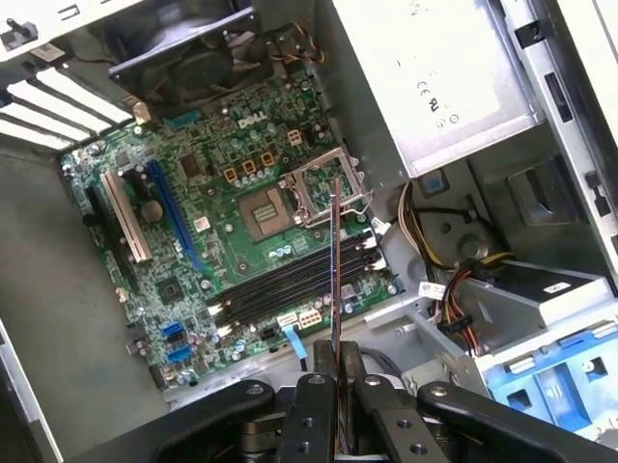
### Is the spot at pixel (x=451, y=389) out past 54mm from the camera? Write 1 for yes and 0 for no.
1

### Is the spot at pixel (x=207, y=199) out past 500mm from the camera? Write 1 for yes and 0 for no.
0

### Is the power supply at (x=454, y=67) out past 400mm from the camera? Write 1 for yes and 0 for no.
0

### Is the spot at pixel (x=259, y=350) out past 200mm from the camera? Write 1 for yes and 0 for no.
1

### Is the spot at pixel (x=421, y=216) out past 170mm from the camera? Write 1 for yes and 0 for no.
1

